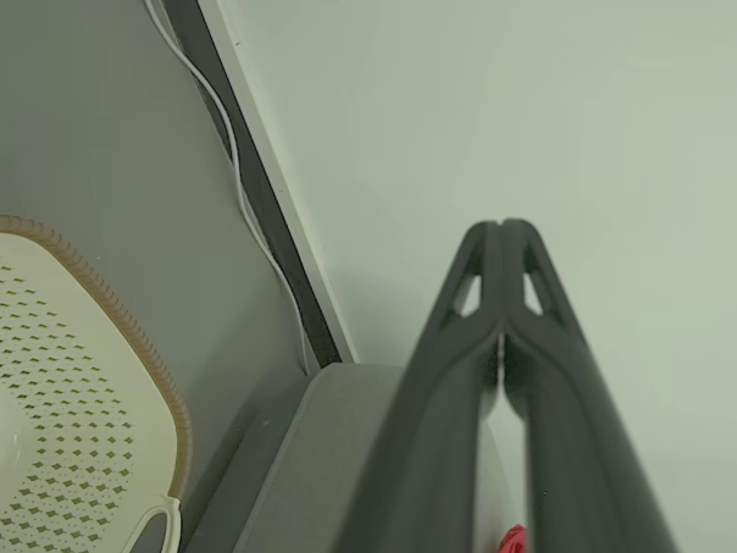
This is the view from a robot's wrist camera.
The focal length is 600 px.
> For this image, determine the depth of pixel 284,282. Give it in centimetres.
approx. 84.6 centimetres
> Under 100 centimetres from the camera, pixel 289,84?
yes
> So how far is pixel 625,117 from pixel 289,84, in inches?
approx. 14.2 inches
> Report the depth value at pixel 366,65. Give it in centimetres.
approx. 61.6 centimetres
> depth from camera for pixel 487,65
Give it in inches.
approx. 22.6 inches
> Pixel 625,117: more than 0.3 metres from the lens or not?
yes
